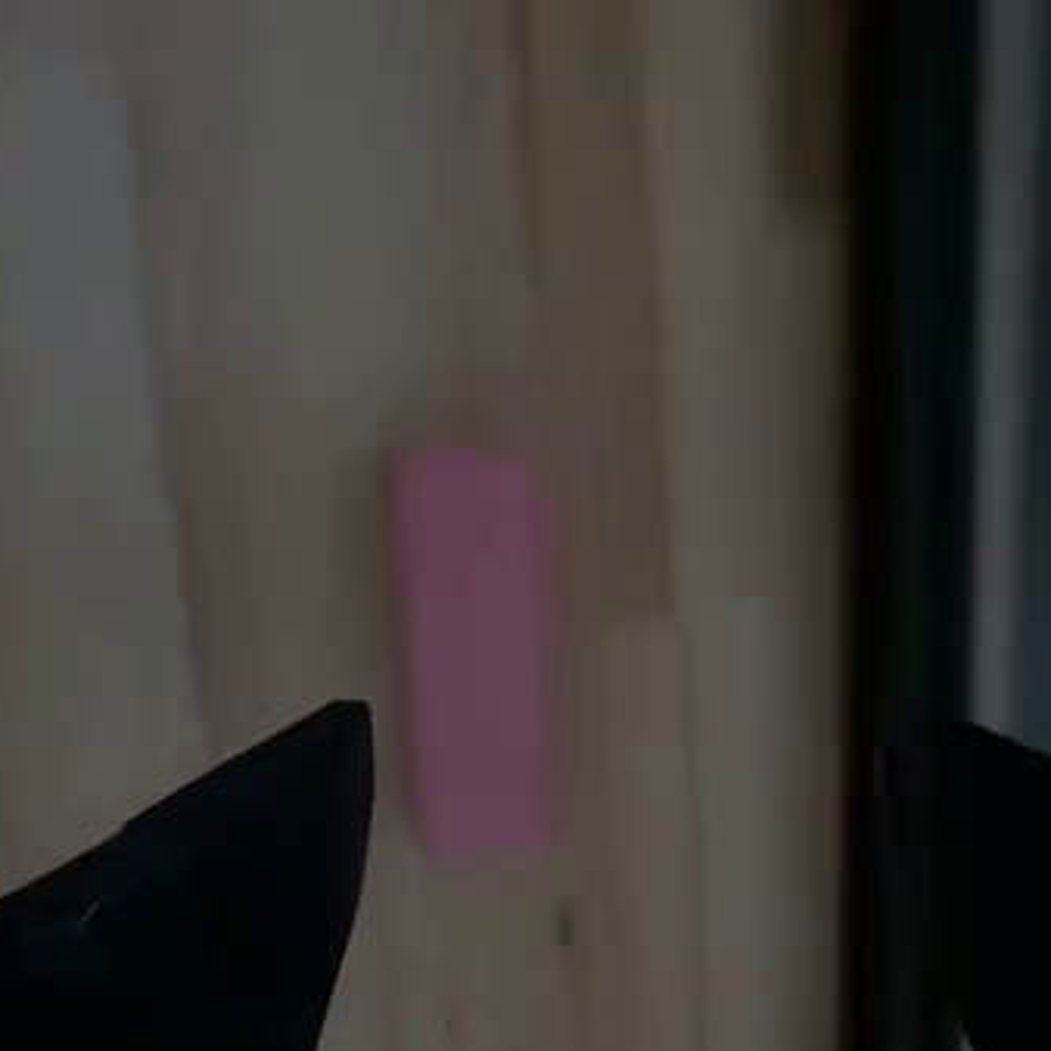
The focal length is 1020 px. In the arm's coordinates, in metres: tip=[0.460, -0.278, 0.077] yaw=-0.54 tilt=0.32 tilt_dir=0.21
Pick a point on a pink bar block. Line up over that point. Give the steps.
Pink bar block: pixel (471, 642)
Going straight down, the gripper lands at: (506, 619)
Error right in the image ≈ -0.006 m
Error up in the image ≈ -0.004 m
Image right, in the arm's axes = (cos(yaw), sin(yaw)) = (cos(-0.54), sin(-0.54)) = (0.858, -0.514)
Image up, in the arm's axes = (-sin(yaw), cos(yaw)) = (0.514, 0.858)
Move = error right × image right + error up × image up = -0.006 × (0.858, -0.514) + (-0.004) × (0.514, 0.858) = (-0.007, 0.000) m
Target = tip + move = (0.460, -0.278) + (-0.007, 0.000) = (0.453, -0.278) m
Length of the move = √((-0.007)² + 0.000²) = 0.007 m
Lined up before moving (within 0.02 m)? 0.007 < 0.02, so yes
